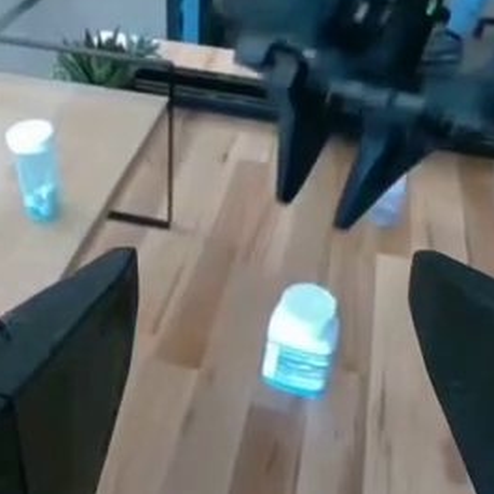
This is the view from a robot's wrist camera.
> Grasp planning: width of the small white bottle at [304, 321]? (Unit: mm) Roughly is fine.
47 millimeters.
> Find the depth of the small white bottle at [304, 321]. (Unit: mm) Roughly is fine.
417 millimeters.
